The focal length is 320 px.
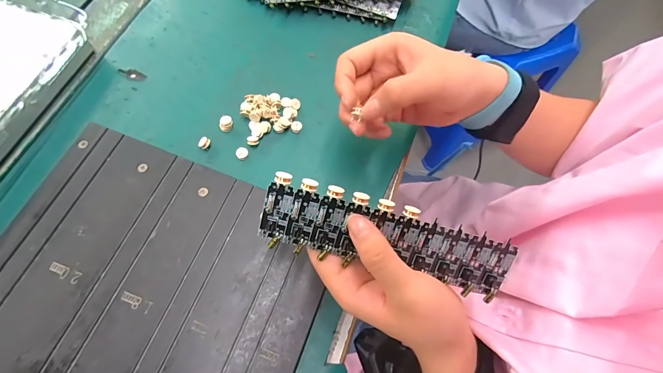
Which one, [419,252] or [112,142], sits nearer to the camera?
[419,252]

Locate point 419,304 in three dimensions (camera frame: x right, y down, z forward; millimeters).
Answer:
(47, 64, 172)

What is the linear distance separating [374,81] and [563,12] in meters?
0.614

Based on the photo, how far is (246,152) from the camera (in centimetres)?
28.1

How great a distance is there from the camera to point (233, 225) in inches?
9.67

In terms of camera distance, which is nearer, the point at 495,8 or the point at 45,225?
the point at 45,225

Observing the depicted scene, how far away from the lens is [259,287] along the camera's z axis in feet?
0.754

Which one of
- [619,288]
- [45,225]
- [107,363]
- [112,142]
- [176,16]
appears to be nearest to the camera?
[619,288]

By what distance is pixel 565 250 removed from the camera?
0.215 meters

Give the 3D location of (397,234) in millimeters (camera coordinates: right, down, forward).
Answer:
(41, 29, 195)

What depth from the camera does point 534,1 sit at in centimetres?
60.1

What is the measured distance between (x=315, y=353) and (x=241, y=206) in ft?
0.402

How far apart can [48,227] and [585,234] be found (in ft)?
1.220

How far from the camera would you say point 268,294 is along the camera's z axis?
229 millimetres

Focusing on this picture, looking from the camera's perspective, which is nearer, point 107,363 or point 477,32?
point 107,363

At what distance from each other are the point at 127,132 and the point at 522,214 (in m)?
0.335

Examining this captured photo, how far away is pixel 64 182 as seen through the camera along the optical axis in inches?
9.64

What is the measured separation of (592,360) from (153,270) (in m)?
0.277

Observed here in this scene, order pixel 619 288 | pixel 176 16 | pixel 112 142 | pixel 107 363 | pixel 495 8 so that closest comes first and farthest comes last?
pixel 619 288 < pixel 107 363 < pixel 112 142 < pixel 176 16 < pixel 495 8

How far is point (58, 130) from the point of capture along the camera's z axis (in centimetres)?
27.4

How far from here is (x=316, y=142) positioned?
11.54 inches

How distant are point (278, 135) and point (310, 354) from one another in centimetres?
18.1

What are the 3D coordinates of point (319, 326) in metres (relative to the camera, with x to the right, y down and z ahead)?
(-0.009, 0.104, 0.236)
